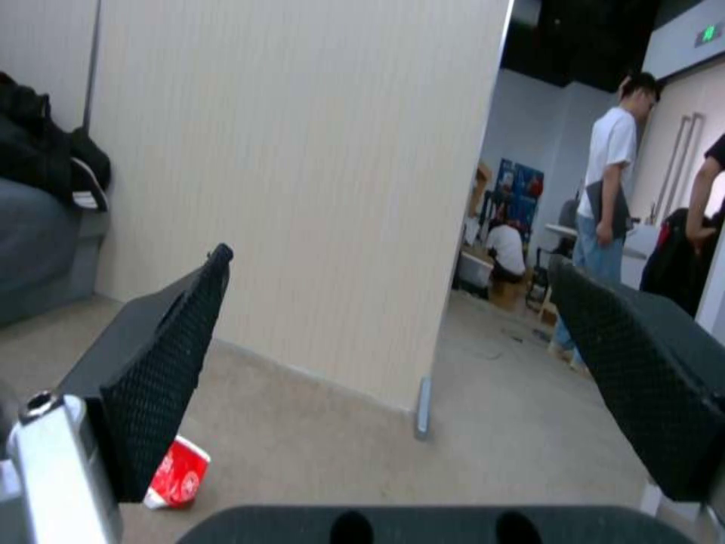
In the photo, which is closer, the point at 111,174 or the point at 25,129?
the point at 25,129

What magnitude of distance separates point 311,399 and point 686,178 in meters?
4.701

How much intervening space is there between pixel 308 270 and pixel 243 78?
51.0cm

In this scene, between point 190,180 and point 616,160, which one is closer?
point 190,180

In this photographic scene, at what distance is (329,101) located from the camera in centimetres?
118.7

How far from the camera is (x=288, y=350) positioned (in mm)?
1278

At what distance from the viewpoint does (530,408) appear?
1.671 meters

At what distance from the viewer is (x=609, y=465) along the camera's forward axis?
1.403 m

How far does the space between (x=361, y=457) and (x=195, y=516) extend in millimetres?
433

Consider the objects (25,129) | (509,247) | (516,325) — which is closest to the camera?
(25,129)

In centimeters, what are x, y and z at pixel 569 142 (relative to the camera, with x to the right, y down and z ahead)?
(291.0, -139.4, 520.6)

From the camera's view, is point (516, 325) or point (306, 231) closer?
point (306, 231)

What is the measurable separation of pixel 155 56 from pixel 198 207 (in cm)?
38.8

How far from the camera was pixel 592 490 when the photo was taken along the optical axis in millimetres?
1194

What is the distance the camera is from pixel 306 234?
1.235 metres

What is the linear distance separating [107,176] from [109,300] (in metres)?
0.322

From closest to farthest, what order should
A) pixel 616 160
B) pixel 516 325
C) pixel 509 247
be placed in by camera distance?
pixel 616 160
pixel 516 325
pixel 509 247

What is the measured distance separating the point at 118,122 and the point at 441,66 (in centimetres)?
107.0

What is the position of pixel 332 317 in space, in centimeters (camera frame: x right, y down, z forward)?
(-10.5, 11.3, 125.8)

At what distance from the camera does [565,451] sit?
1.390 metres

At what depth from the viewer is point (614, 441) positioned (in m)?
1.619

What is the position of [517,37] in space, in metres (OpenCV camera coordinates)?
(2.271, -2.611, 5.412)

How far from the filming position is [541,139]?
5.257 meters
